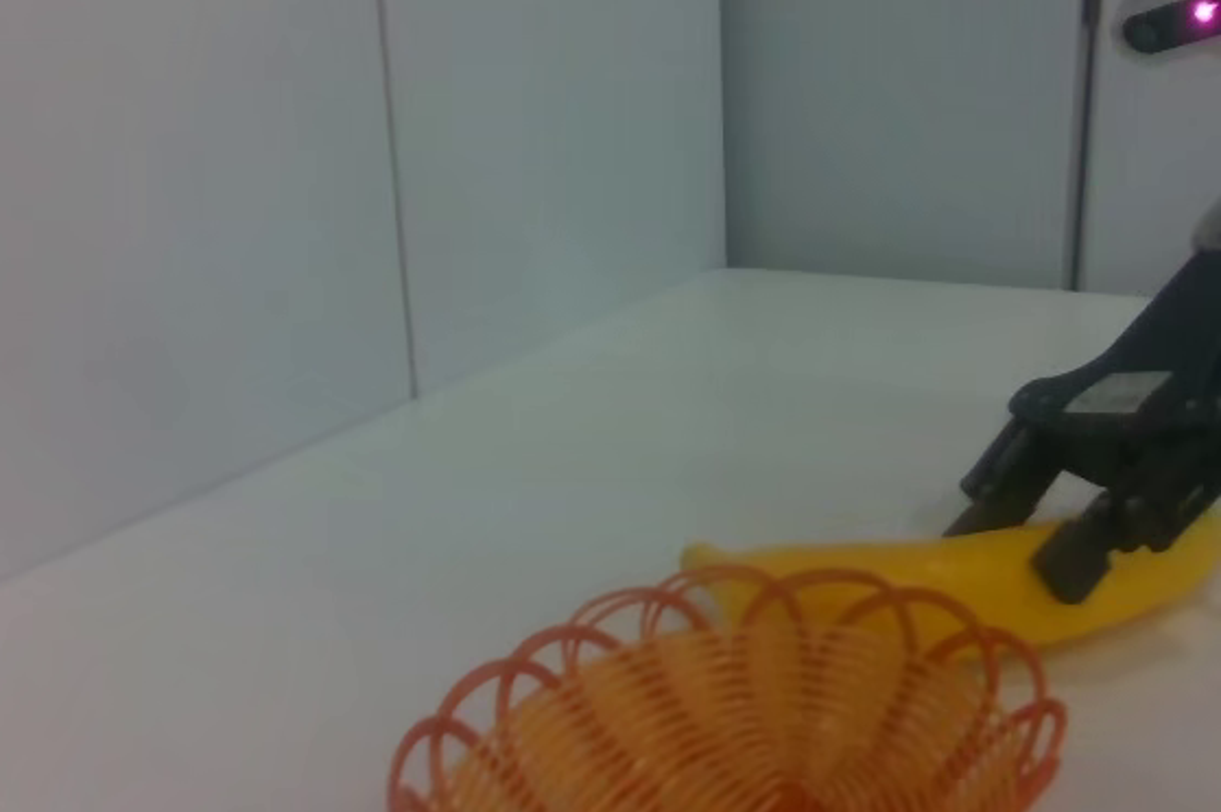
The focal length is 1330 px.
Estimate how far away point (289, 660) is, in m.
0.464
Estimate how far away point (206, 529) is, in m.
0.586
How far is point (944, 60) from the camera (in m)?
0.945
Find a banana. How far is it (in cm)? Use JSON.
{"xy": [981, 570], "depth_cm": 42.5}
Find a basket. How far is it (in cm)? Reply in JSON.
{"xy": [741, 730], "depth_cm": 36.5}
